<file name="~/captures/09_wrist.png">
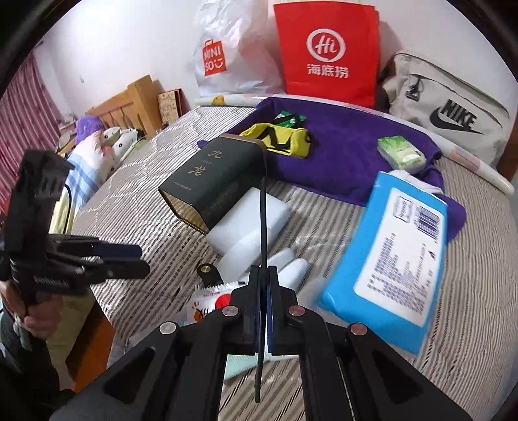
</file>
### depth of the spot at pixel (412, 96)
~26.5 centimeters

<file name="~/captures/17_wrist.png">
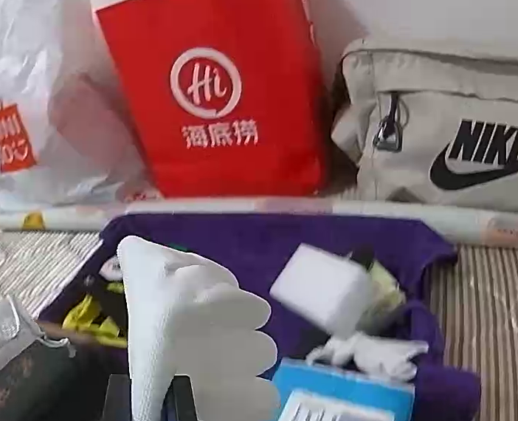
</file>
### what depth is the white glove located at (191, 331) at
~12.3 centimeters

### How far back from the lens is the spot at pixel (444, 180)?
~44.8 centimeters

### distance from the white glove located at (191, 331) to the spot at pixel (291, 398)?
~15.3 centimeters

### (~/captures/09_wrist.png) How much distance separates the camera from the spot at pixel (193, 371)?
~4.5 centimeters

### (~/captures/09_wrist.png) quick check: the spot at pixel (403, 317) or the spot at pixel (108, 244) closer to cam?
The spot at pixel (403, 317)

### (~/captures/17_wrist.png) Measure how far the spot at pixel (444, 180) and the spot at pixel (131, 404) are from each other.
~42.4 centimeters

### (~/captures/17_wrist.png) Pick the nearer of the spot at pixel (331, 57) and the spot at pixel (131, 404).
The spot at pixel (131, 404)

